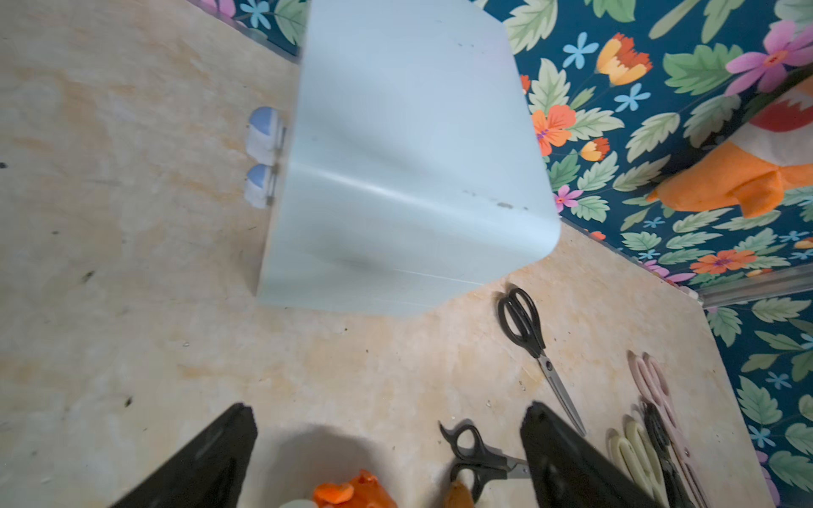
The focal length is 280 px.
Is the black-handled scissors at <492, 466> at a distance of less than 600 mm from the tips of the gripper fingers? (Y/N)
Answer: Y
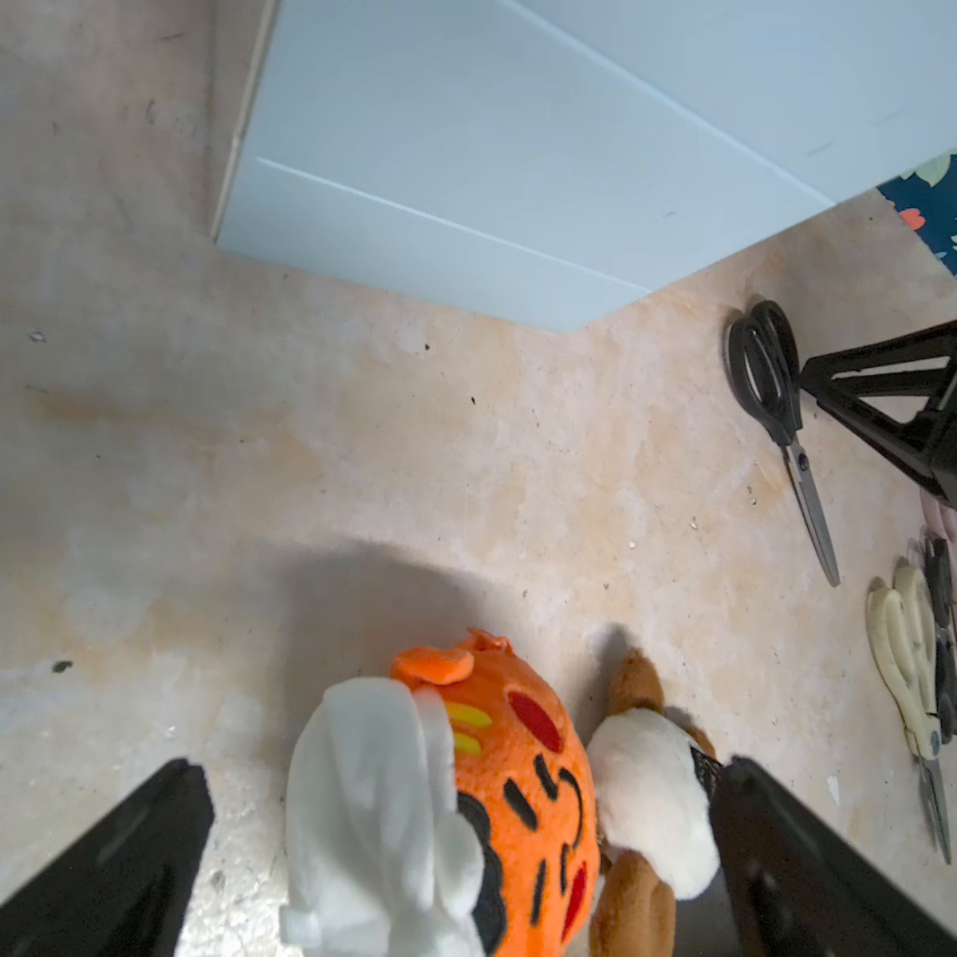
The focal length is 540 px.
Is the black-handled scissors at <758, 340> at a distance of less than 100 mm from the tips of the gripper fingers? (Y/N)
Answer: N
